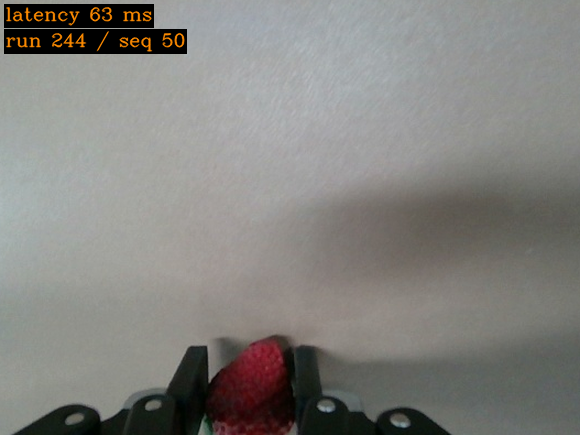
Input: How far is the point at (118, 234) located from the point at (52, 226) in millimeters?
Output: 34 mm
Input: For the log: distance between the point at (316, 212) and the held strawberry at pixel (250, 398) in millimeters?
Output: 65 mm
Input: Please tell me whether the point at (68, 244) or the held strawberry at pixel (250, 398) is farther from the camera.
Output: the point at (68, 244)
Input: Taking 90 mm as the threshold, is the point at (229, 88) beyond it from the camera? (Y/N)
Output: Y
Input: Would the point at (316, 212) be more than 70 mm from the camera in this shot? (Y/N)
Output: Y
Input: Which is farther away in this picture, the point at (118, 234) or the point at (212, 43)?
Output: the point at (118, 234)
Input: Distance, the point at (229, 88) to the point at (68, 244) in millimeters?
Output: 99 mm
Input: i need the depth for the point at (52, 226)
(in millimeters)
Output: 182 mm
